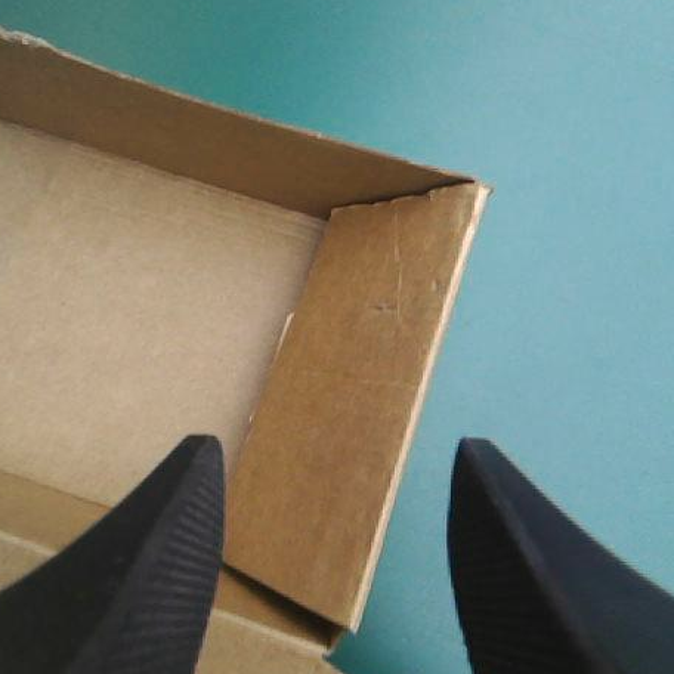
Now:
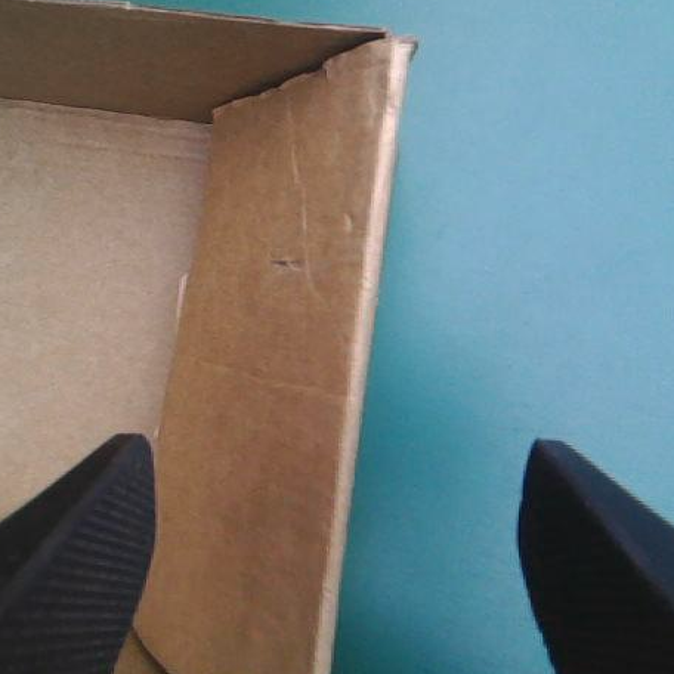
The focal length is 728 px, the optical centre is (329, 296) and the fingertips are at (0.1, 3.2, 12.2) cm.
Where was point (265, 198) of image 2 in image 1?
[369, 267]
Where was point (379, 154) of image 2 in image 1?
[462, 247]
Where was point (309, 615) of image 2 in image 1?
[373, 515]
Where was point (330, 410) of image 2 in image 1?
[406, 394]
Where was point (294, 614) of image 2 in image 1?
[361, 515]
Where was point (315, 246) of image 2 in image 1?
[407, 298]
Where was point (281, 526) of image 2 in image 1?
[358, 466]
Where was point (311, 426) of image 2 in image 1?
[389, 404]
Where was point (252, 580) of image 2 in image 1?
[329, 501]
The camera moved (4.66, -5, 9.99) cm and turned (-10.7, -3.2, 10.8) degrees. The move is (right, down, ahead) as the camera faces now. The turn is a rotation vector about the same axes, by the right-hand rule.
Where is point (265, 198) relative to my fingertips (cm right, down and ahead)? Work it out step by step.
In image 1: (369, 267)
Lens distortion: small
Corrected for the turn = (369, 267) rotated by (10.7, 3.2, -10.8) degrees = (392, 117)
Shift in x = 392 - 265 = 127 px
Pixels from centre = 392 - 329 = 63 px
Depth = (focal length * move right - pixels from centre * move ahead) / shift = (728 * 4.66 - 63 * 9.99) / 127 = (3392.48 - 629.37) / 127 = 2763.11 / 127 = 21.8 cm
Right of the camera = (x - centre x) * depth / focal length = (265 - 329) * 21.8 / 728 = -1.9 cm
Down from the camera = (y - centre y) * depth / focal length = (198 - 296) * 21.8 / 728 = -2.9 cm
Offset = (right, down, depth) - fingertips = (-1.9, -2.9, 21.8) - (0.1, 3.2, 12.2) = (-2.0, -6.1, 9.6) cm
Between the fingers? no
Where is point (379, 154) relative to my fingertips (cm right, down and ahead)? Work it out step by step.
In image 1: (462, 247)
Lens distortion: small
Corrected for the turn = (462, 247) rotated by (10.7, 3.2, -10.8) degrees = (484, 77)
Shift in x = 484 - 379 = 105 px
Pixels from centre = 484 - 329 = 155 px
Depth = (focal length * move right - pixels from centre * move ahead) / shift = (728 * 4.66 - 155 * 9.99) / 105 = (3392.48 - 1548.45) / 105 = 1844.03 / 105 = 17.6 cm
Right of the camera = (x - centre x) * depth / focal length = (379 - 329) * 17.6 / 728 = 1.2 cm
Down from the camera = (y - centre y) * depth / focal length = (154 - 296) * 17.6 / 728 = -3.4 cm
Offset = (right, down, depth) - fingertips = (1.2, -3.4, 17.6) - (0.1, 3.2, 12.2) = (1.1, -6.6, 5.4) cm
Between the fingers? no
